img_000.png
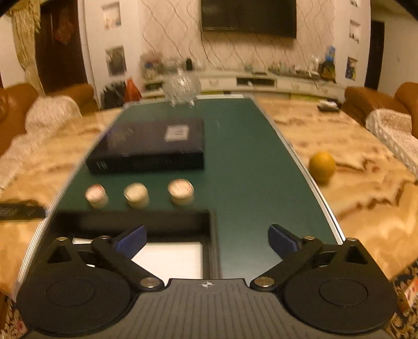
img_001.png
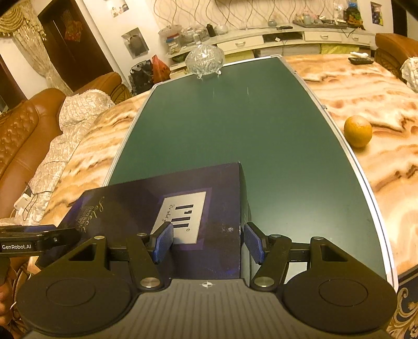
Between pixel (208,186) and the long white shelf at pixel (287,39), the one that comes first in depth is pixel (208,186).
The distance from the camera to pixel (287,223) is 11 inches.
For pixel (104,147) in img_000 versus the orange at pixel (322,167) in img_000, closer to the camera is the orange at pixel (322,167) in img_000.
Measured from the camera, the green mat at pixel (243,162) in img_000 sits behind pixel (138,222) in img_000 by 7 inches.
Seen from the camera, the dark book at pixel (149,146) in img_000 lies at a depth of 16 inches.
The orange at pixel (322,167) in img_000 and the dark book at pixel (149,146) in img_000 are 15 inches apart.
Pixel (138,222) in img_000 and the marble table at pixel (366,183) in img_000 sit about 21 inches from each other.
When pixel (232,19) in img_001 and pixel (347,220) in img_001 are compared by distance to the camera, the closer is pixel (347,220) in img_001.
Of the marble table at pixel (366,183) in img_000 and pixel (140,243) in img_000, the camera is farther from the marble table at pixel (366,183) in img_000.
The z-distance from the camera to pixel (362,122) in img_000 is 45 inches.
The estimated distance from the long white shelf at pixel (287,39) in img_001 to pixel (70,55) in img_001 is 113 inches.
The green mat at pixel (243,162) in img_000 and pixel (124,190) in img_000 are 10 inches apart.
